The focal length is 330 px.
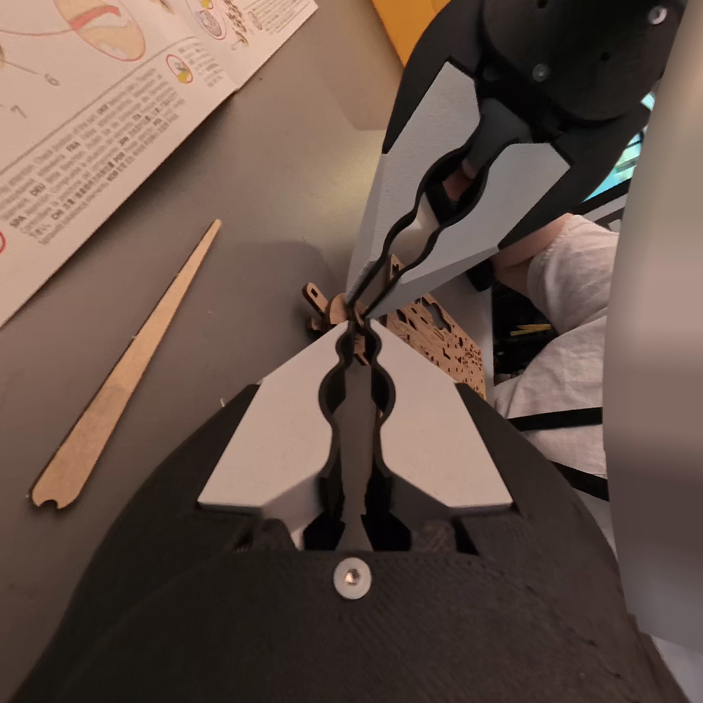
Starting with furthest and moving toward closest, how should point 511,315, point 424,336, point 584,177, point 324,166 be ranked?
1. point 511,315
2. point 424,336
3. point 324,166
4. point 584,177

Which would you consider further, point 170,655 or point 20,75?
point 20,75

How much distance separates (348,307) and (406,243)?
14.1 centimetres

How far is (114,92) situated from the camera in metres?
0.099

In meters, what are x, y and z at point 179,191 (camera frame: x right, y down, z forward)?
(-0.064, -0.060, 0.124)

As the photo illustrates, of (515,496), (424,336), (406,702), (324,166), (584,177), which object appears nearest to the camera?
(406,702)

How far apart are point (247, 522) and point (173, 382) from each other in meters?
0.063

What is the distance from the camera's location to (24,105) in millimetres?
85

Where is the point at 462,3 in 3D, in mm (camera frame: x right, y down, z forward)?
(42, -132, 122)

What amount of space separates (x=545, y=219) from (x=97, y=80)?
0.159 m

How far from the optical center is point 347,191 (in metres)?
0.217

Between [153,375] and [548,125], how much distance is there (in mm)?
171

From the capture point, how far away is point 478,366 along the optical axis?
0.335 meters

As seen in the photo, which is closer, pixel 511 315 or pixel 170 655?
pixel 170 655

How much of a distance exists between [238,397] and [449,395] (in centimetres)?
5.9

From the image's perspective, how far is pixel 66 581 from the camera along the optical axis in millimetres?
80

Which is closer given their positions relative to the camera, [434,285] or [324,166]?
[434,285]

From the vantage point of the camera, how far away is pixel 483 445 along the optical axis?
0.248 ft

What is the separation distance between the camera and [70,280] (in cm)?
9.3

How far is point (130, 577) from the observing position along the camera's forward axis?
0.182 feet

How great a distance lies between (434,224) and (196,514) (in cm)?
34.0

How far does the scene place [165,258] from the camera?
0.115m

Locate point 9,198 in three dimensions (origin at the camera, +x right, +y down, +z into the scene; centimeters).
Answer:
(-8.3, -3.8, 8.2)
